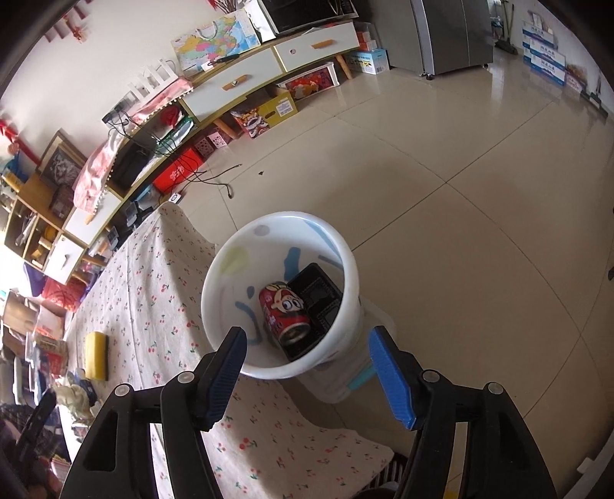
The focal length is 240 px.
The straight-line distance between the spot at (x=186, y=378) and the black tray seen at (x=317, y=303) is 28.7 cm.
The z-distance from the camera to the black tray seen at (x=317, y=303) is 34.9 cm.
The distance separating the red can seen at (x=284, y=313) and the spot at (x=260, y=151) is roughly 84.9 cm.
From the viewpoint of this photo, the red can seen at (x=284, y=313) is 30.7 cm away.
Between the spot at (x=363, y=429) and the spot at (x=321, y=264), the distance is 35.0 cm.
